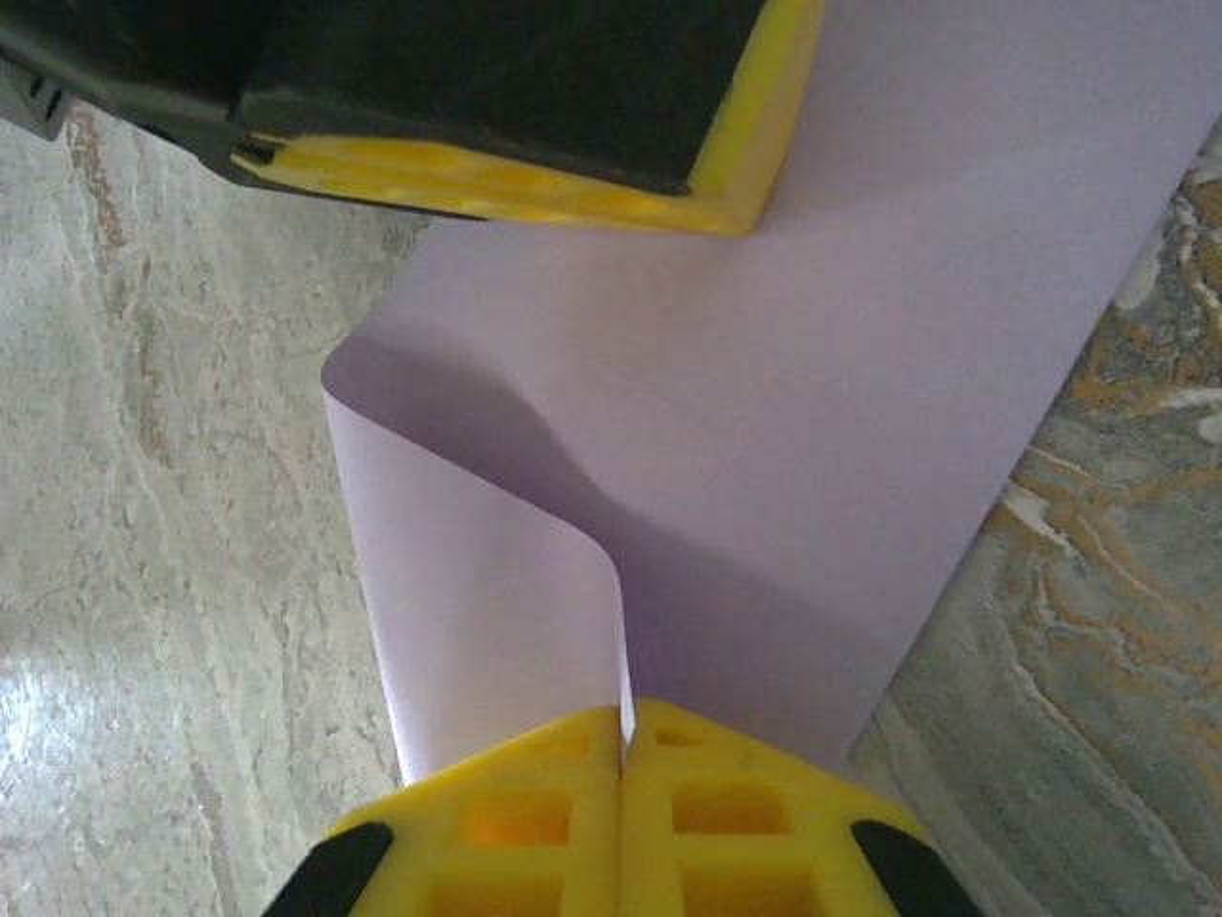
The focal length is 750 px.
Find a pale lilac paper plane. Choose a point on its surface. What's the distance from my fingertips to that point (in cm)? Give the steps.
Where the fingertips would meet: pixel (621, 741), depth: about 9.3 cm
Pale lilac paper plane: pixel (783, 419), depth: about 10.1 cm
Ahead = object depth - fingertip depth = 10.1 - 9.3 = 0.8 cm
Right of the fingertips: about 2.2 cm
Down from the fingertips: about -4.1 cm
Straight-line distance = sqrt(ahead^2 + right^2 + down^2) = sqrt(0.8^2 + 2.2^2 + (-4.1)^2) = 4.7 cm
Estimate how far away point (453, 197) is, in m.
0.091
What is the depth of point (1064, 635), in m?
0.086
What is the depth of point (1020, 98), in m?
0.094
